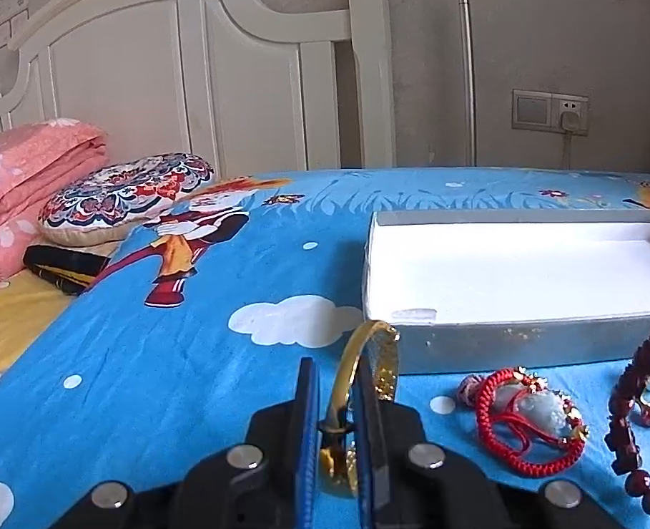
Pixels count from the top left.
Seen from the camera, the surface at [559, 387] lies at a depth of 7.8 inches.
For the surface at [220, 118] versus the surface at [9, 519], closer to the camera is the surface at [9, 519].
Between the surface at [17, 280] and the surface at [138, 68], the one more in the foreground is the surface at [17, 280].
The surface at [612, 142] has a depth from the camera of 31.3 inches.
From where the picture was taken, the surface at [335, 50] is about 34.8 inches away.
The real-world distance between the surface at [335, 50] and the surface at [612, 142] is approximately 25.5 inches.
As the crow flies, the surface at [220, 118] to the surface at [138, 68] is 11.9 inches.
